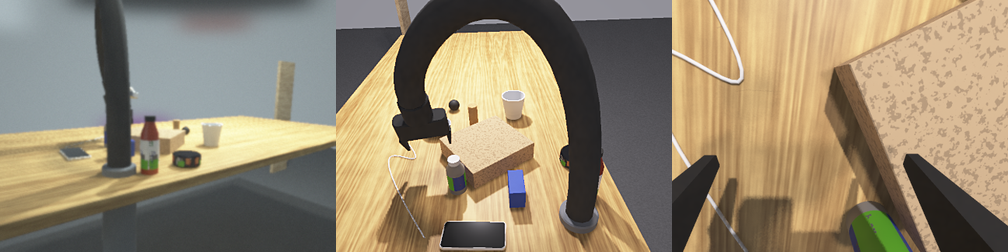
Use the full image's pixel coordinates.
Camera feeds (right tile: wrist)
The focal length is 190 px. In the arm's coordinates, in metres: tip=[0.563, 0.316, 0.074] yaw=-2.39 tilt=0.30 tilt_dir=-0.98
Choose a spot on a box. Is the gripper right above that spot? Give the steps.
Box: pixel (957, 109)
Going straight down, the gripper lands at: (808, 126)
Error right in the picture ≈ 0.096 m
Error up in the picture ≈ 0.025 m
Picture right, in the arm's axes = (cos(yaw), sin(yaw)) = (cos(-2.39), sin(-2.39)) = (-0.731, -0.683)
Picture up, in the arm's axes = (-sin(yaw), cos(yaw)) = (0.683, -0.731)
Move = error right × picture right + error up × picture up = 0.096 × (-0.731, -0.683) + 0.025 × (0.683, -0.731) = (-0.053, -0.084) m
Target = tip + move = (0.563, 0.316) + (-0.053, -0.084) = (0.510, 0.232) m
Length of the move = √((-0.053)² + (-0.084)²) = 0.099 m
Lined up (within 0.02 m)? 0.099 ≥ 0.02, so no
